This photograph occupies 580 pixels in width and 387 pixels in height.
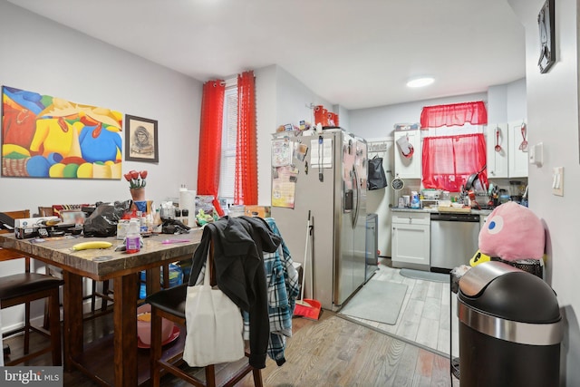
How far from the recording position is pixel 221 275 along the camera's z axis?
3.86 ft

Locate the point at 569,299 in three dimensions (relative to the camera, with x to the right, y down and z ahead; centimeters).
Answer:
(110, 42, 112)

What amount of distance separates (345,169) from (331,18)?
1.36 m

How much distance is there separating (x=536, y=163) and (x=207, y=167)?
10.9 ft

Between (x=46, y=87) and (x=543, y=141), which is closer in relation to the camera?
(x=543, y=141)

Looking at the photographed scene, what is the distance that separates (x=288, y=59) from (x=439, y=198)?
3.15m

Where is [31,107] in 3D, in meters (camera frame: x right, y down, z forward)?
(-2.15, -0.71, 2.37)

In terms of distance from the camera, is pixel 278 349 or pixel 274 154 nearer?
pixel 278 349

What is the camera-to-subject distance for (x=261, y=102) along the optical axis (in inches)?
138

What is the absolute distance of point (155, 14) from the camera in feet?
7.91

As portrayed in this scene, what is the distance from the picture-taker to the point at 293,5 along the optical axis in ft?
7.58

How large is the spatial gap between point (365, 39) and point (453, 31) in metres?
0.80

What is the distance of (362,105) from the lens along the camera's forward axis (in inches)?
200

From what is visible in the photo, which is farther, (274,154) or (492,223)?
(274,154)

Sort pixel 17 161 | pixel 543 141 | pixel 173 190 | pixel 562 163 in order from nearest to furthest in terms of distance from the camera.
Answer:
pixel 562 163 < pixel 543 141 < pixel 17 161 < pixel 173 190

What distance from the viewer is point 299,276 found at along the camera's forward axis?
295cm

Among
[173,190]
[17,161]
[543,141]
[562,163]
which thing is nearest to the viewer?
[562,163]

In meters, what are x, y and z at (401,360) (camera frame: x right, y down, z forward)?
(0.79, 1.18, 2.01)

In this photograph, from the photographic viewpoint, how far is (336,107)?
5020 millimetres

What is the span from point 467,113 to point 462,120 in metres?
0.11

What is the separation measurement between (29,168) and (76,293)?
130 centimetres

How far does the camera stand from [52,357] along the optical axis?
6.31ft

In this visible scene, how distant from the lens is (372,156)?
16.1 feet
